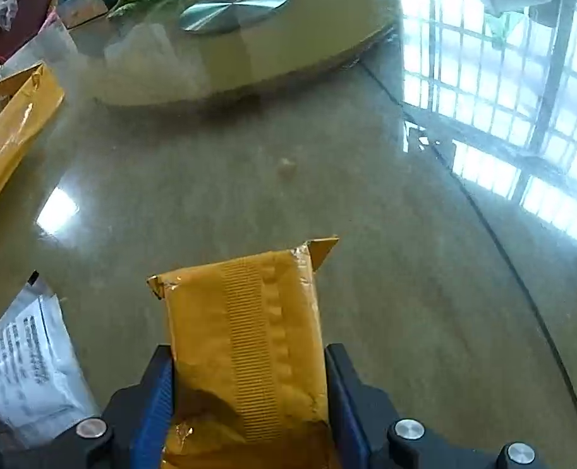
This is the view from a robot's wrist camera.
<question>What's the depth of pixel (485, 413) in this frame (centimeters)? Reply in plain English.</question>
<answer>Pixel (485, 413) appears at a camera distance of 12.8 cm.</answer>
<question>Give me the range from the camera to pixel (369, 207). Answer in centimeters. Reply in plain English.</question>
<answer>From the viewpoint of this photo, pixel (369, 207) is 19.5 cm away.</answer>
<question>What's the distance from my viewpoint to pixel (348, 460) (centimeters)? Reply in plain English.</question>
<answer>Measured from the camera, pixel (348, 460) is 7.6 cm away.</answer>
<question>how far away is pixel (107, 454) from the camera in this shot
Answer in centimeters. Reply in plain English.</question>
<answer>The range from the camera to pixel (107, 454) is 6.5 cm.</answer>
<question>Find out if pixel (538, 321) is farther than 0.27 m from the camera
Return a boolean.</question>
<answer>false</answer>
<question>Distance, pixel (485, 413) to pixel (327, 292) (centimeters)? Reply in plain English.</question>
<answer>The vector from pixel (485, 413) to pixel (327, 292) has a length of 8.8 cm.</answer>
